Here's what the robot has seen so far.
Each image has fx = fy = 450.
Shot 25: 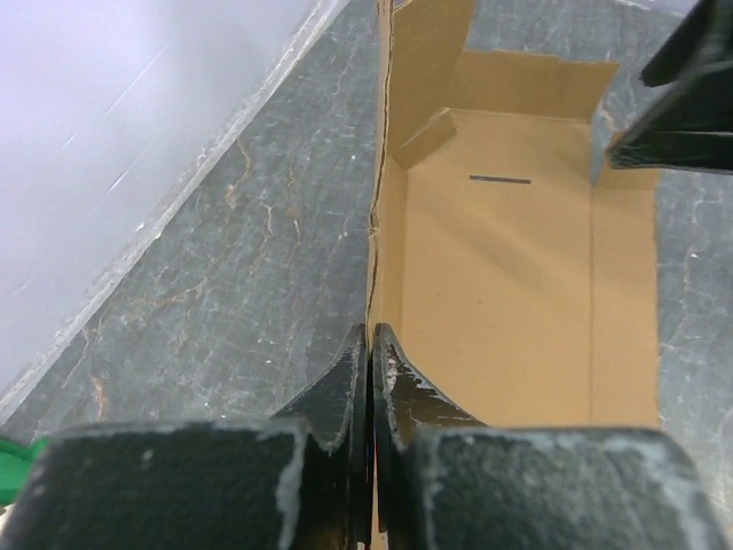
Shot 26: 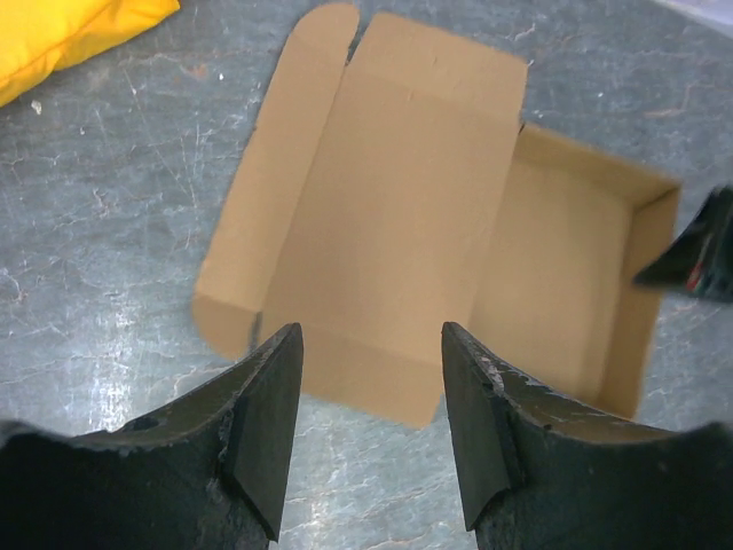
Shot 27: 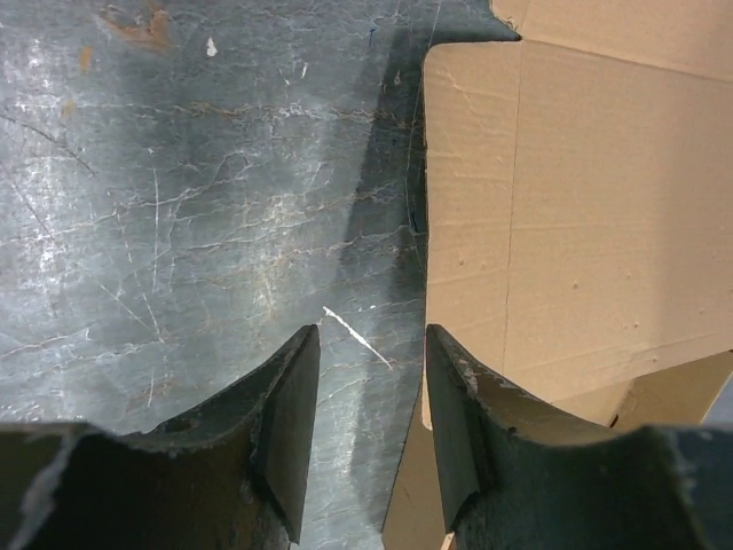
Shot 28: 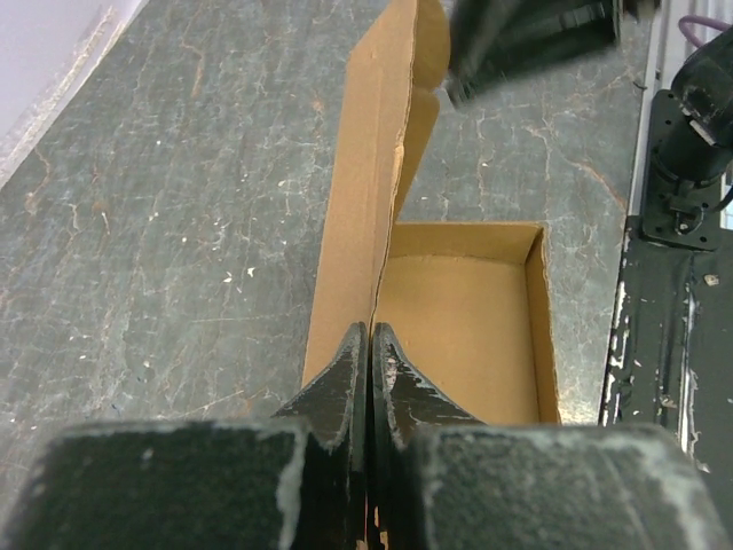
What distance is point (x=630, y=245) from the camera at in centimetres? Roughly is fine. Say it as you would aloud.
forty-four centimetres
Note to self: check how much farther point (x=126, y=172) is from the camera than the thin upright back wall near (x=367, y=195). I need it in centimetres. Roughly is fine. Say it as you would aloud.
thirty-five centimetres
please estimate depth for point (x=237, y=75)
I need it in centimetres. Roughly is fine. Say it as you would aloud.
fifty-nine centimetres
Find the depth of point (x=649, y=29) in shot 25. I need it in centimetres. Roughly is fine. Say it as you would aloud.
fifty-seven centimetres
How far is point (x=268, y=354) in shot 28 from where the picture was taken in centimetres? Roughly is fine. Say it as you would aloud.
forty-two centimetres
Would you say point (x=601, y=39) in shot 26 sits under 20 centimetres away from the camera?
no
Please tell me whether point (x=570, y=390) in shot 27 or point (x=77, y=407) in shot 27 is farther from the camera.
point (x=570, y=390) in shot 27
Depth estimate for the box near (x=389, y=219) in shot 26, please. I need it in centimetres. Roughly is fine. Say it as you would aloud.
forty-one centimetres
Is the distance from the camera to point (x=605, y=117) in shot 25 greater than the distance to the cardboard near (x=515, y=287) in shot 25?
yes
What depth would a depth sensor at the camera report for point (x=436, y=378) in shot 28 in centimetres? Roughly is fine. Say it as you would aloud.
forty centimetres
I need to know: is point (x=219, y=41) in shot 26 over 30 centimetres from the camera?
yes
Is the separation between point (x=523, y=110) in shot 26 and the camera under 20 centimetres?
no
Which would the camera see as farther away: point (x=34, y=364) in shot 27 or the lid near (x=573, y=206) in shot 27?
the lid near (x=573, y=206) in shot 27
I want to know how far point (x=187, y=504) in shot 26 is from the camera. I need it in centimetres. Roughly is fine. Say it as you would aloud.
six centimetres
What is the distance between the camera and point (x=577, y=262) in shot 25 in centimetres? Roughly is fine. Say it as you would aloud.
forty-two centimetres
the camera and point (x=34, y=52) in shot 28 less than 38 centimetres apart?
no
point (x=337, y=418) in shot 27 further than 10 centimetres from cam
yes
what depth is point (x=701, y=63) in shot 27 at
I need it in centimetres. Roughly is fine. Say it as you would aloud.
twenty-five centimetres
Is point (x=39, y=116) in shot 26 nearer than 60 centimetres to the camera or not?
yes
